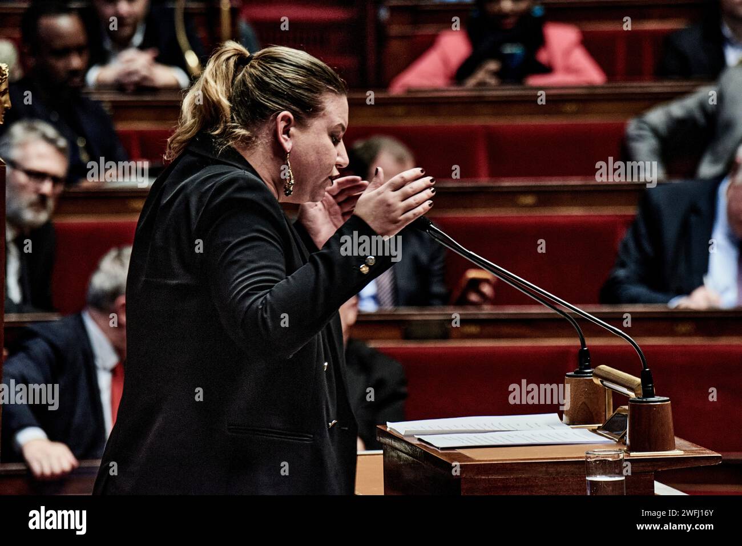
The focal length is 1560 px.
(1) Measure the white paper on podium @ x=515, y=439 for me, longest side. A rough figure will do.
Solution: Approximately 0.3 m.
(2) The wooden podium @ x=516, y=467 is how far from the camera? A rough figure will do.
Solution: Approximately 2.2 m.
